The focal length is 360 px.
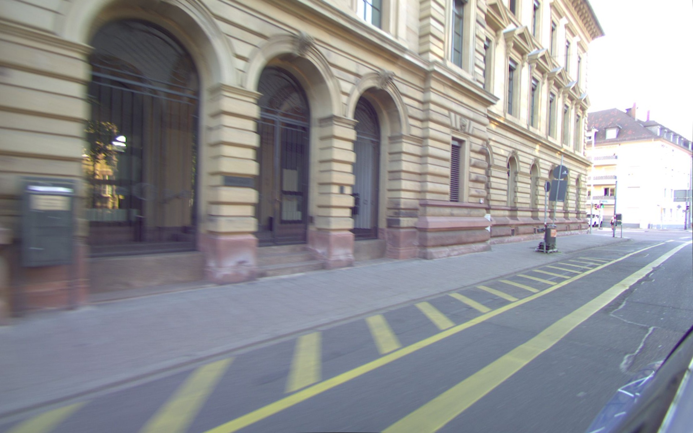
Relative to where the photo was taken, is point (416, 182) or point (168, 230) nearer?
point (168, 230)

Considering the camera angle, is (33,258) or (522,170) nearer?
(33,258)

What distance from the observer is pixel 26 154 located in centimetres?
475

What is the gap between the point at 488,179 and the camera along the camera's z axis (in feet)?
45.5

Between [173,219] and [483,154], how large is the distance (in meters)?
11.0

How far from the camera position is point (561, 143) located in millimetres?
22789

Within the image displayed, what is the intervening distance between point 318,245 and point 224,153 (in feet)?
10.8

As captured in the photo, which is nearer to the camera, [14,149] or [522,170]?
[14,149]

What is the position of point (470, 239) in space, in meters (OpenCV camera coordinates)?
(4.53, 0.91, 12.65)

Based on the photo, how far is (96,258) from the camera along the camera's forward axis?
5785 mm

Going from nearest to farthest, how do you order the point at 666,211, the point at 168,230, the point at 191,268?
the point at 191,268 < the point at 168,230 < the point at 666,211

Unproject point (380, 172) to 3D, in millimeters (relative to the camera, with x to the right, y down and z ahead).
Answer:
(1195, -1198, 11085)

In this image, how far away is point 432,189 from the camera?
11259 mm

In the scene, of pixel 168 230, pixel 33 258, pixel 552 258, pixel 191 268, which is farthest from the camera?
pixel 552 258

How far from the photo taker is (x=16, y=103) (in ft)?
15.1

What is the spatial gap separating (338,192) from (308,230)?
1191 millimetres

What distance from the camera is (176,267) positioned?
649 centimetres

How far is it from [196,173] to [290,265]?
266cm

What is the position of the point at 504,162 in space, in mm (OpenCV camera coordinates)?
(7835, -2290, 17288)

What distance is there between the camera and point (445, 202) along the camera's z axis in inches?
456

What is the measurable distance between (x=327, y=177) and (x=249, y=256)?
278 cm

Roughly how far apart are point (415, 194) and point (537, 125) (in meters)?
14.7

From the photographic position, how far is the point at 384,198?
1091 cm
